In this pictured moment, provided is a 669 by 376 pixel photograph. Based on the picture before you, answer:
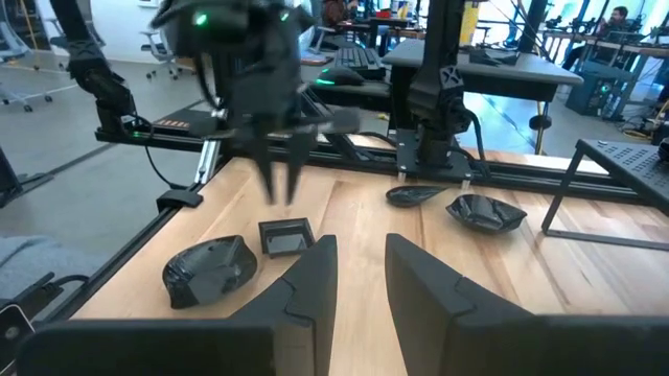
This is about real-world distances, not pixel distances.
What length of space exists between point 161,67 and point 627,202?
534.1 cm

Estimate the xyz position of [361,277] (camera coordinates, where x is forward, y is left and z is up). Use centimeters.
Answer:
(37.4, -3.3, -9.5)

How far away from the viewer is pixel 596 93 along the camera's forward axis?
373.8cm

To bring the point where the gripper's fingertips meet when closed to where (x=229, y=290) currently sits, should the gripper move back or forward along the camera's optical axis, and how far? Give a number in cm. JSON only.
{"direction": "forward", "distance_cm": 22.2}

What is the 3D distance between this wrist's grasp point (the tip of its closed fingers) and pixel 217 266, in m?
0.270

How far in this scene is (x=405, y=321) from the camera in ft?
0.282

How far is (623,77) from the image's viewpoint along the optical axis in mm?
3563

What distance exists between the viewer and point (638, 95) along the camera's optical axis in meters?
3.745

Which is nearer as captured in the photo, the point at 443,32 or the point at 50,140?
the point at 443,32

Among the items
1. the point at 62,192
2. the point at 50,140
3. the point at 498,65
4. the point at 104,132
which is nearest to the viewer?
the point at 104,132

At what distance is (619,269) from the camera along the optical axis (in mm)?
408

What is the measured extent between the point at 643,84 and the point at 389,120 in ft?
14.463

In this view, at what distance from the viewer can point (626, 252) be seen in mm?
440

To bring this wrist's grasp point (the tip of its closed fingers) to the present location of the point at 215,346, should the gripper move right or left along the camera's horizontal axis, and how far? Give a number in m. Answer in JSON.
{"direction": "left", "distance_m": 0.023}

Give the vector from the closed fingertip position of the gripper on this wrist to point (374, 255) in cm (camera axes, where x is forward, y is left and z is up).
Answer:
(29.8, -4.1, -5.9)

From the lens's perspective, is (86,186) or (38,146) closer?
(86,186)

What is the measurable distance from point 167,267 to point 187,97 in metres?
3.766

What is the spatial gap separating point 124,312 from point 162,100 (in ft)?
12.085

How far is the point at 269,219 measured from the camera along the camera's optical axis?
0.457 metres

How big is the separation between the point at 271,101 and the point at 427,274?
0.852ft

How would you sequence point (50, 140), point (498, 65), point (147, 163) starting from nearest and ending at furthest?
1. point (498, 65)
2. point (147, 163)
3. point (50, 140)

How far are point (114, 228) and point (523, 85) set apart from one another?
73.69 inches

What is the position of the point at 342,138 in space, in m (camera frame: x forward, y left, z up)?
(0.587, -0.019, 0.090)

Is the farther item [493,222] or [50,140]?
[50,140]

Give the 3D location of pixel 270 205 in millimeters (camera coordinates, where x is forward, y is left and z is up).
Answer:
(487, 88, -21)

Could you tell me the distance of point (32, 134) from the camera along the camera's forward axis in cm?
273.1

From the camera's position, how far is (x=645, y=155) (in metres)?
0.366
